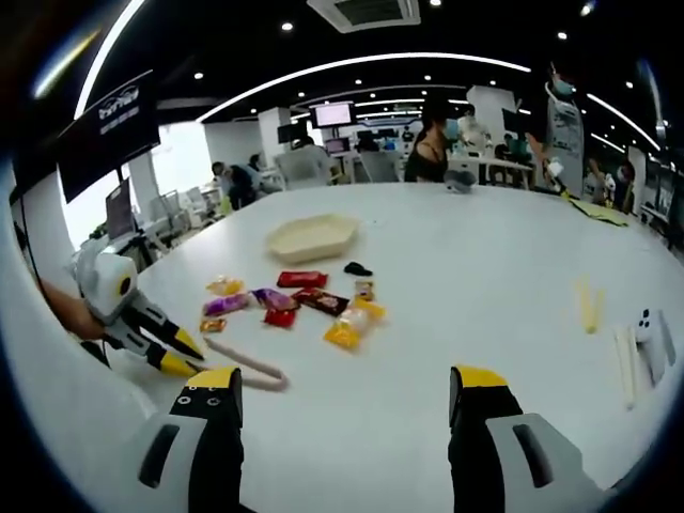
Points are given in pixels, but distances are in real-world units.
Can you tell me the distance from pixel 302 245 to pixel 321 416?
14.78 inches

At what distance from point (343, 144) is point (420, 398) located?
3.086 meters

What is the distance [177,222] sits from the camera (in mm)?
2157

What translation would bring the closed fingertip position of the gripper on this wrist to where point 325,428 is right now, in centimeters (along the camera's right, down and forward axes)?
(-2.9, 8.7, 3.2)

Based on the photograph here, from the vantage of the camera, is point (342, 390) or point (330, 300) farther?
point (330, 300)

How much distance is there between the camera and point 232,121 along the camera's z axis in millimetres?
4655

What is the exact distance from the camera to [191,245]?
671 mm

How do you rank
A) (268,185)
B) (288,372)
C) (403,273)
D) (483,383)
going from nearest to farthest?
(483,383)
(288,372)
(403,273)
(268,185)

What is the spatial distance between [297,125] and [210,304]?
155.82 inches

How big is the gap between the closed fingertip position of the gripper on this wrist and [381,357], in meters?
0.107

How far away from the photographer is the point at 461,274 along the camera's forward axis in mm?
330

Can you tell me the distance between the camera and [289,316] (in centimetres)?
28.7

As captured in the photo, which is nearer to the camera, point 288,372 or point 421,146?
point 288,372

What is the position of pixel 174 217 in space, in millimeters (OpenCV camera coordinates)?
(-2060, -569, 2108)

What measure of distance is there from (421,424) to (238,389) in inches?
6.02

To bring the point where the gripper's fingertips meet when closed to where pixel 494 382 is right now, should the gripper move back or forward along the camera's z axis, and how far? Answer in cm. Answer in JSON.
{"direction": "back", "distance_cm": 5.2}

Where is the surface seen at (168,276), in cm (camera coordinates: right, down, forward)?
(-48.2, 3.1, 47.5)

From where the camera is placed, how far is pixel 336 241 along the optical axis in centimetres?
48.3

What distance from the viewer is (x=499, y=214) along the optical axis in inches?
21.64

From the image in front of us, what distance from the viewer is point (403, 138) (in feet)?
17.575

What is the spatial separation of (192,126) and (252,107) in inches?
65.75

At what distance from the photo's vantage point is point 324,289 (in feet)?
1.138

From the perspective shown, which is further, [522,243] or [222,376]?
[522,243]

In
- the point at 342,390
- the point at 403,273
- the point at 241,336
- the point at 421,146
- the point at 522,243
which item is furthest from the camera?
the point at 421,146

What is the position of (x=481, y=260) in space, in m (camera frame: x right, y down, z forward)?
(0.243, -0.008, 0.355)

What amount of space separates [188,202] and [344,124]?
3.376m

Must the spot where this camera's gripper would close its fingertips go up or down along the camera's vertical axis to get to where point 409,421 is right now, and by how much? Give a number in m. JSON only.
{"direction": "down", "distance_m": 0.079}
